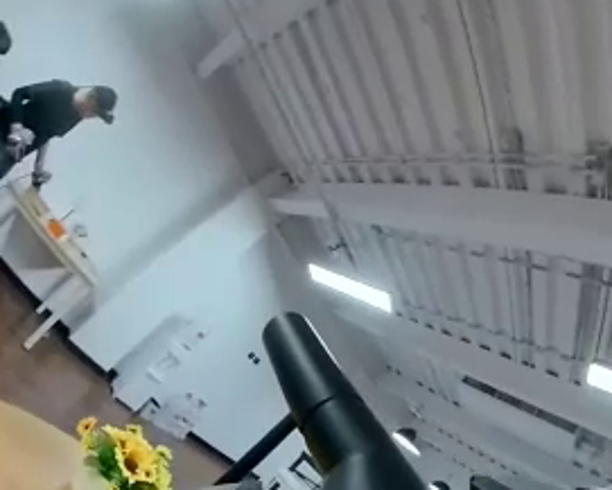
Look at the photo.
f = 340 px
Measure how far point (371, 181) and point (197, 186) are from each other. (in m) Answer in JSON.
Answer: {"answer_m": 1.90}
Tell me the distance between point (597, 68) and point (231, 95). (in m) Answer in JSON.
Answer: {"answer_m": 3.43}
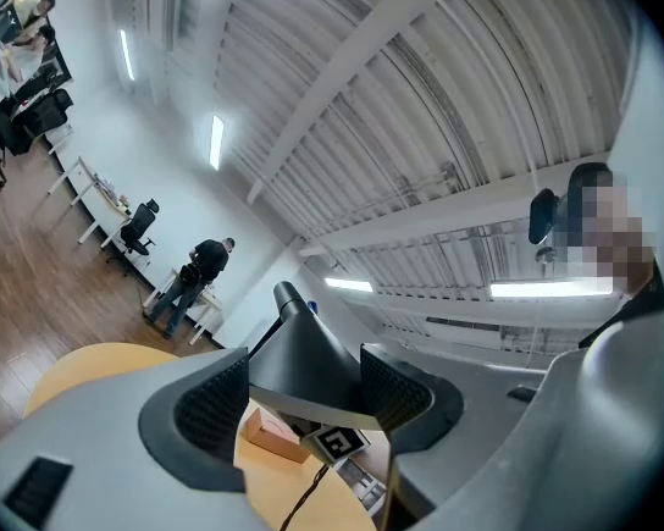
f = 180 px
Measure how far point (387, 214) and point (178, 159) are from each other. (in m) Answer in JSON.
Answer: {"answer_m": 4.13}
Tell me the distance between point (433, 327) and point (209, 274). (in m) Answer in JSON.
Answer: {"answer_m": 4.02}
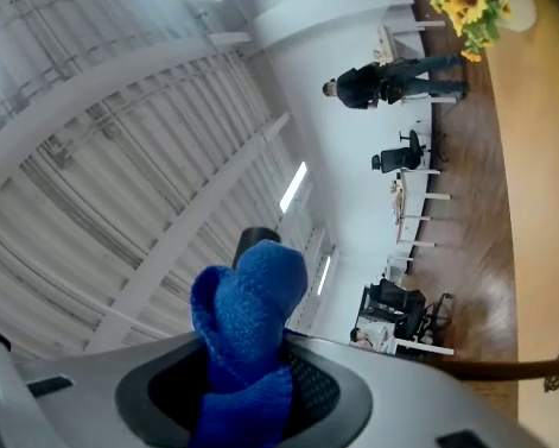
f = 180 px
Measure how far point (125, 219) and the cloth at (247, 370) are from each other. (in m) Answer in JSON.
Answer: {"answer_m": 1.90}
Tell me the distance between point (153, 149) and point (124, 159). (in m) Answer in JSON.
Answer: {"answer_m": 0.34}
